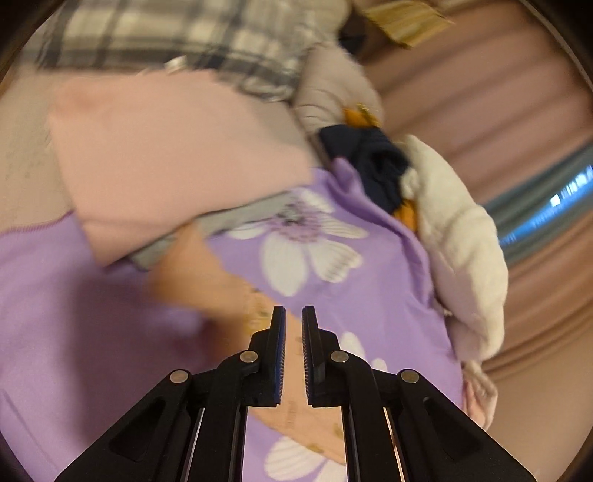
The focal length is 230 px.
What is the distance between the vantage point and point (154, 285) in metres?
0.149

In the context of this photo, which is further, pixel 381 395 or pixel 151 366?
pixel 151 366

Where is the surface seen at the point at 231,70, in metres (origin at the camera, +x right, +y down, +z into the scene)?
(-0.114, -0.326, 0.297)

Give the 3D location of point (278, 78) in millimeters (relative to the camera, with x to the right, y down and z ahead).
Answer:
(-41, -418, 427)

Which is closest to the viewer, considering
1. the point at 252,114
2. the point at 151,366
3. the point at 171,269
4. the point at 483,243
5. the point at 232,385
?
the point at 232,385

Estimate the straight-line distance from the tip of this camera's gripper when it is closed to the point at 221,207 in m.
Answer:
0.100

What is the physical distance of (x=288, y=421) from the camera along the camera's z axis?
6.87 inches

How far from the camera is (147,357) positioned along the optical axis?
12.5cm

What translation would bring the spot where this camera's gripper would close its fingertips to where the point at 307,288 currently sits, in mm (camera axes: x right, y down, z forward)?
(15, 9, 155)

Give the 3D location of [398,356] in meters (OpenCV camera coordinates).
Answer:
(0.202, 0.200, 0.385)

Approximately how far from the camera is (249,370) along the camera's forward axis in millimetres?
72

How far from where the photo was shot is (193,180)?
146 millimetres

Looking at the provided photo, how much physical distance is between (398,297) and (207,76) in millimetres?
519

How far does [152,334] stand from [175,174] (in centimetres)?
11.6

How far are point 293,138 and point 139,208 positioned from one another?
16.71 inches

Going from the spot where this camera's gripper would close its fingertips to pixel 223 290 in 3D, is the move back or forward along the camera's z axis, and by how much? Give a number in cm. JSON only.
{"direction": "forward", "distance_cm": 6.0}

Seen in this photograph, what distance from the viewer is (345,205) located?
16.98 inches

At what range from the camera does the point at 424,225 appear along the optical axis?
1.470 feet

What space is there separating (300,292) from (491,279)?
0.433 meters

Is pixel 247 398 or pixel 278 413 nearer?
pixel 247 398

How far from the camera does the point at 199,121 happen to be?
167mm

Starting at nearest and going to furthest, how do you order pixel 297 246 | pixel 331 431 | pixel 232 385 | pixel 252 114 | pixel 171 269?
pixel 232 385 < pixel 171 269 < pixel 331 431 < pixel 252 114 < pixel 297 246

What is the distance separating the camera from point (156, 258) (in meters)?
0.149

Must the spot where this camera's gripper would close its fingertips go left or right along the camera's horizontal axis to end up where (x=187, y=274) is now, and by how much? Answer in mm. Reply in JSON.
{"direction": "left", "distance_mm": 84}

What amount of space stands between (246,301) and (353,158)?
393 mm

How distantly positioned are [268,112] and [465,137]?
1.113 metres

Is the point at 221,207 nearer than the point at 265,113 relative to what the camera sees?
Yes
